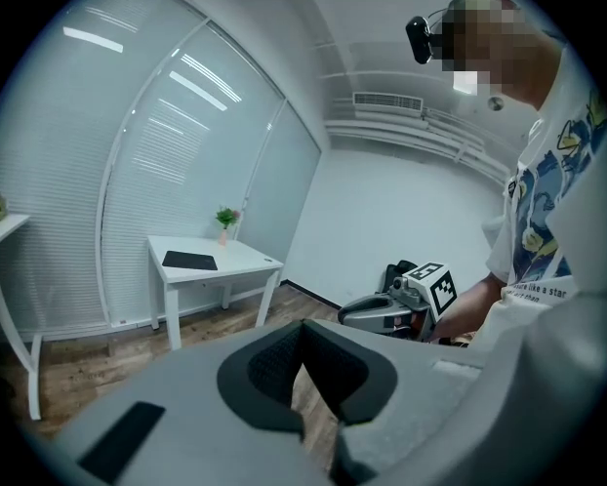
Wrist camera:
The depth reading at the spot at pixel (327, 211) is 2.3 m.
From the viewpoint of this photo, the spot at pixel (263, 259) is 1.1 m away.
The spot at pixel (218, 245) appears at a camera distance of 1.1 m.
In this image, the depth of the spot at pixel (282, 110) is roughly 1.3 m.
